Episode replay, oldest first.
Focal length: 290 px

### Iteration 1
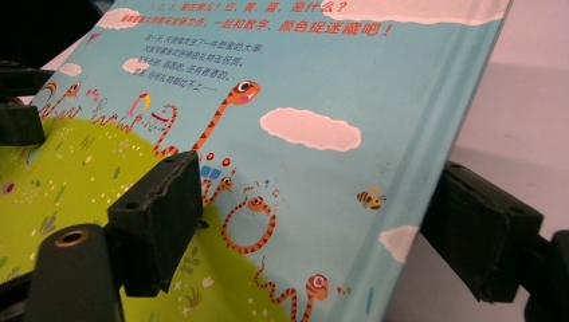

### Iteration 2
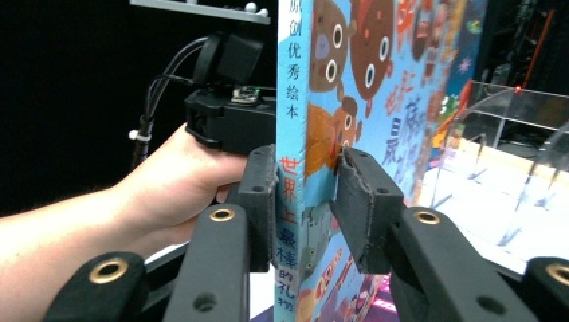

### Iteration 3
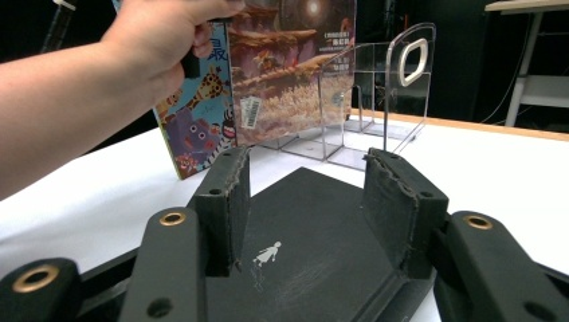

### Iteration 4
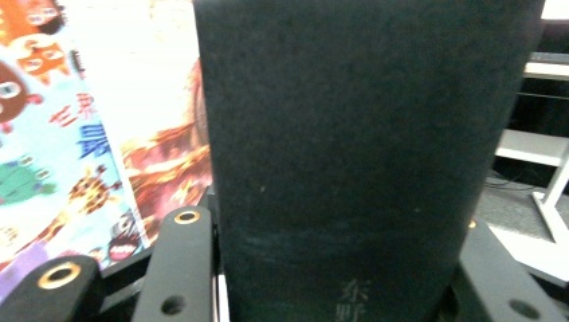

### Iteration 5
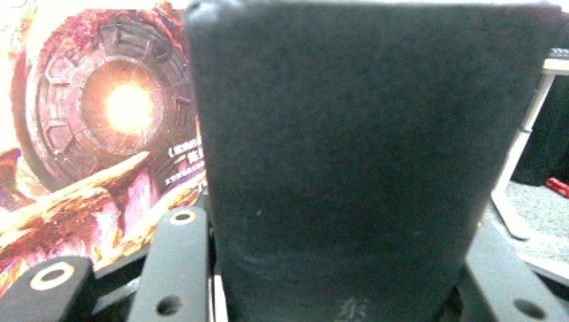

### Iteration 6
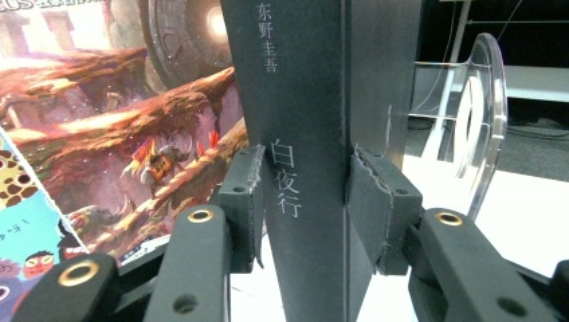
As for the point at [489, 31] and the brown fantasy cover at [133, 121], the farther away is the point at [489, 31].
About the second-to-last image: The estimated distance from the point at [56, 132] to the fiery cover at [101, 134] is 2.0 centimeters.
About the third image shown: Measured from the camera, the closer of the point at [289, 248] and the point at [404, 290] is the point at [404, 290].
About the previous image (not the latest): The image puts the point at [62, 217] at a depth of 13.4 centimeters.
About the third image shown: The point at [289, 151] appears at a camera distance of 41.8 centimeters.
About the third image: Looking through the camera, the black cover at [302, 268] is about 18.5 centimeters away.
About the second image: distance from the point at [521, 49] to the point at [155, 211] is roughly 203.0 centimeters
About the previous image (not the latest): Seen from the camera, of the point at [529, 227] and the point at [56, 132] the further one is the point at [529, 227].
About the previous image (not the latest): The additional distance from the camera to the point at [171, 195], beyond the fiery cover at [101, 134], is 4.6 centimeters.
